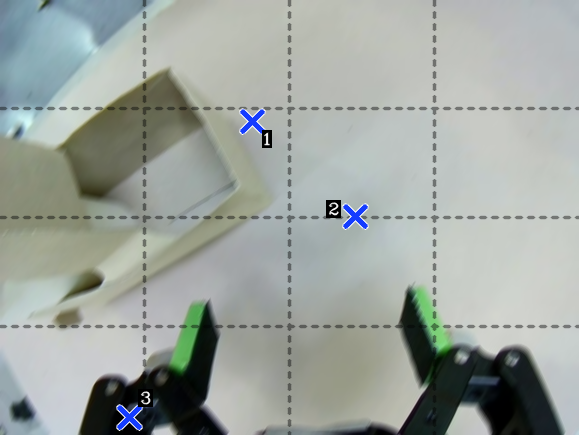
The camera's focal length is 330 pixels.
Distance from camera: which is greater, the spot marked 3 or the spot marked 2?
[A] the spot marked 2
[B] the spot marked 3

[A]

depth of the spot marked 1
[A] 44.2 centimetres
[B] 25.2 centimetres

[B]

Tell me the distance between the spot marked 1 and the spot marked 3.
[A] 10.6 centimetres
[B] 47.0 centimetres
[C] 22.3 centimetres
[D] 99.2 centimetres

[C]

